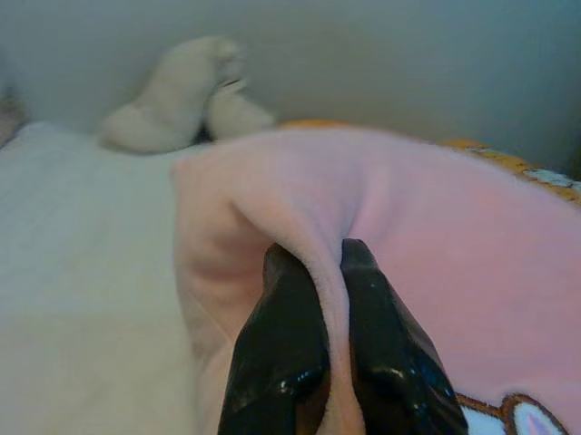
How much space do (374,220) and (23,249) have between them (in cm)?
61.0

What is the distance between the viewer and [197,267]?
0.408ft

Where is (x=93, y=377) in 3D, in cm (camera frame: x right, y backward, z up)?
(-20.3, -37.9, -16.1)

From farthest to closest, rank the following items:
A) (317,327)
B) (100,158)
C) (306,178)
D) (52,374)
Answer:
(100,158) > (52,374) > (306,178) > (317,327)

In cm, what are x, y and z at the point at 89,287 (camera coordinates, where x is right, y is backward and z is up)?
(-27.0, -49.5, -9.1)

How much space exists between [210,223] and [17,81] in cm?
117.5

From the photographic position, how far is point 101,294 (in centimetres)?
48.5

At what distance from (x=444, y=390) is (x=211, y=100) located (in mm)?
1011

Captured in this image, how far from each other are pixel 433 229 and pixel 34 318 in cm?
48.3

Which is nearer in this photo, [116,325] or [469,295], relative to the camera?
[469,295]

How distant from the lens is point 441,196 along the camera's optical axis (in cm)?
14.7

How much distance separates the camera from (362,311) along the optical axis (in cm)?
6.5

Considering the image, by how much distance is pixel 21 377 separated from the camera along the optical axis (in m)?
0.371

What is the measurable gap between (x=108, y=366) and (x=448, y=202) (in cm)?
38.9

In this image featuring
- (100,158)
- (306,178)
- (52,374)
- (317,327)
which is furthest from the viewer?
(100,158)

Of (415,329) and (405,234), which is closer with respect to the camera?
(415,329)

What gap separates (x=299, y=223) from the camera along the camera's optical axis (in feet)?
0.249

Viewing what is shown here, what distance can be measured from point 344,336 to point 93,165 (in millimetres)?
929

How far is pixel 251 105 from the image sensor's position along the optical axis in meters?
1.005

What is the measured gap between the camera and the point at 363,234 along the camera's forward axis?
12.0 cm

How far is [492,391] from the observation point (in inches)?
3.85

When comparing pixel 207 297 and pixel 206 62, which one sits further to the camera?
pixel 206 62

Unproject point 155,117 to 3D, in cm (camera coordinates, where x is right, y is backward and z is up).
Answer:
(-34.4, -93.6, 25.8)
